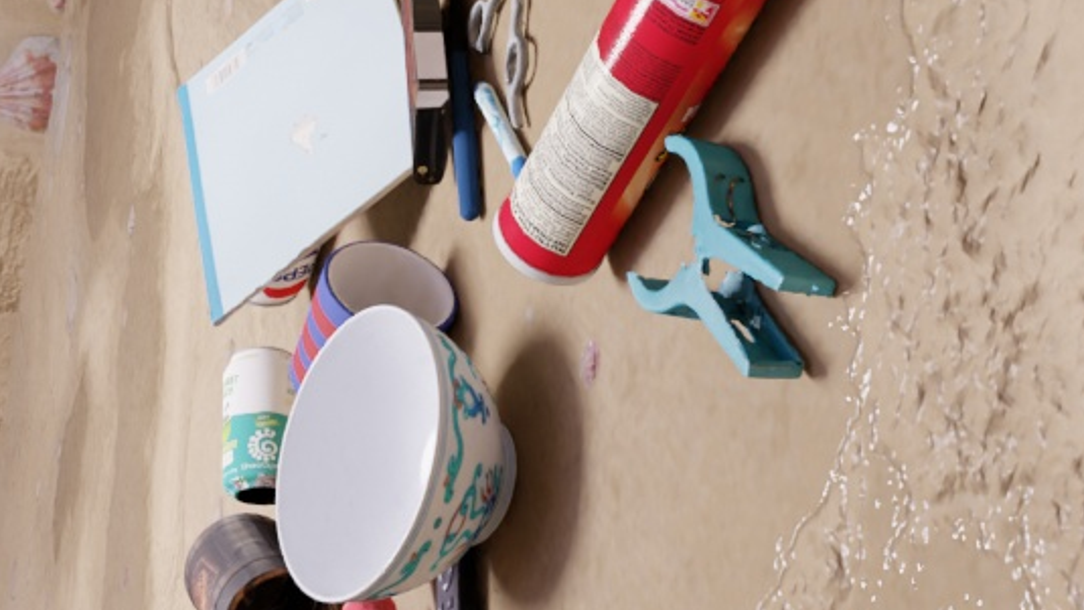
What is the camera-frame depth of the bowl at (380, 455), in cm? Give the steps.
Edge pixels: (391, 305), (391, 597)
Physical span across the view ~ 14.2 cm
Span in pixels = 597 - 305 = 292 px
Focal length ~ 1860 px
Distance = focal length * physical span / span in pixels = 1860 * 14.2 / 292 = 90.5 cm
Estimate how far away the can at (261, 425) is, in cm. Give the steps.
Edge pixels: (258, 347), (256, 505)
Physical span across the view ~ 10.9 cm
Span in pixels = sqrt((258 - 256)**2 + (505 - 347)**2) = 158 px
Distance = focal length * physical span / span in pixels = 1860 * 10.9 / 158 = 128.3 cm
